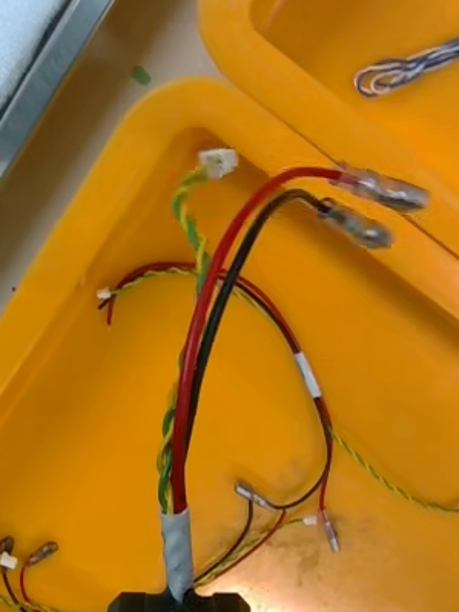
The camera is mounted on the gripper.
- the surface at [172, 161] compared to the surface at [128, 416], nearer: The surface at [172, 161].
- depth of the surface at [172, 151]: 0.196 m.
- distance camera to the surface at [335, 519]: 0.303 m.
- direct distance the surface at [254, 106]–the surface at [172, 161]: 0.036 m.
